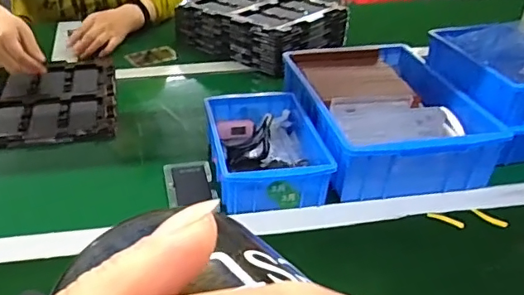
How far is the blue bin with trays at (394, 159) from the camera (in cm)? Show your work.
Opposite edges: (283, 55), (510, 138)
Real size ≈ 34.4 cm
Size in pixels = √((510 − 283)² + (138 − 55)²) = 242 px
Focal length ≈ 510 px
Distance from the camera = focal length × real size / size in pixels = 510 × 34.4 / 242 = 72.5 cm
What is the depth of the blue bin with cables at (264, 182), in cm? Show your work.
Opposite edges: (209, 160), (335, 160)
Real size ≈ 16.6 cm
Size in pixels = 335 − 209 = 126 px
Distance from the camera = focal length × real size / size in pixels = 510 × 16.6 / 126 = 67.2 cm
